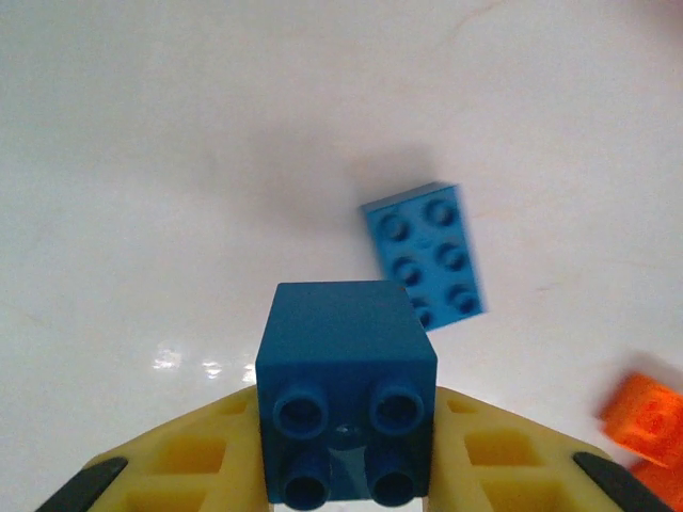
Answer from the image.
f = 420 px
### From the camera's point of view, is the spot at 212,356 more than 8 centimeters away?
yes

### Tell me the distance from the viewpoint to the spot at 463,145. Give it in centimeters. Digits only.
15.5

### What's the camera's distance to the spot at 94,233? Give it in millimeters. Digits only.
147

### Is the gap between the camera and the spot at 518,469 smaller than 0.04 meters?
no

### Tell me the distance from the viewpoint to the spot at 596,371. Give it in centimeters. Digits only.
18.5

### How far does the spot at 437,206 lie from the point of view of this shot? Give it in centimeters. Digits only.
13.8

